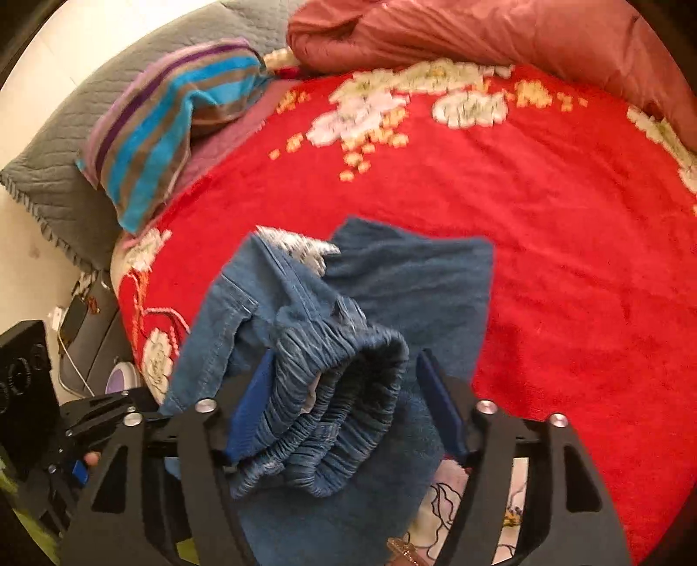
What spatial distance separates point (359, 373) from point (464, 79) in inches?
18.21

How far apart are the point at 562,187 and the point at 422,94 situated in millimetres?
265

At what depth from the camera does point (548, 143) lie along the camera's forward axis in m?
0.191

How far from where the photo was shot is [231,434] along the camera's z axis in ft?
0.207

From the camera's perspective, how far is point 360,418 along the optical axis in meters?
0.116

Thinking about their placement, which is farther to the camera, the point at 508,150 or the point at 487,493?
the point at 508,150

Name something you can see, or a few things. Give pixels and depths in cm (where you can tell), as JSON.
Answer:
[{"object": "striped pillow", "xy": [174, 122], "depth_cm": 42.6}, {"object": "grey pillow", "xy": [57, 166]}, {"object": "bunched elastic waistband", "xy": [331, 392], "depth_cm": 11.1}]

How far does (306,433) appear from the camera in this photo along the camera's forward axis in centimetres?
10.8

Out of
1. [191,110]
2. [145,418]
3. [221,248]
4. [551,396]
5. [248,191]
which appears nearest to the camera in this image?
[145,418]

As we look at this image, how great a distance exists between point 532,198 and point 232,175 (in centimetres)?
44.1

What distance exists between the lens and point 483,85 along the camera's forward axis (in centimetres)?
28.1

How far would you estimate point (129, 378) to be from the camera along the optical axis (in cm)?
54.4

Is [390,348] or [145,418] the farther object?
[390,348]

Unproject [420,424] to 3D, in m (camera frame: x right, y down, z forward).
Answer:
(0.036, 0.067, 0.115)

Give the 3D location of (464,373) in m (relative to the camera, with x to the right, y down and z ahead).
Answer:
(0.060, 0.044, 0.121)

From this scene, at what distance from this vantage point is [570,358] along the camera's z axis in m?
0.106

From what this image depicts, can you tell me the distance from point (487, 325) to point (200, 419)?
146 mm

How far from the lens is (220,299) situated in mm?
162
